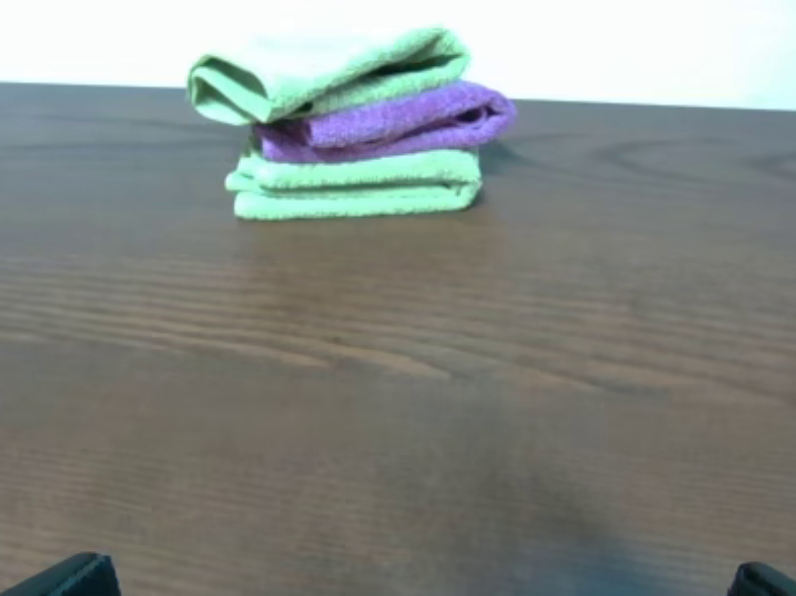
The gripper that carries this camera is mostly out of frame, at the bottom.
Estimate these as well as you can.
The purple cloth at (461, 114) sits thirty-seven centimetres from the gripper's fingertips.
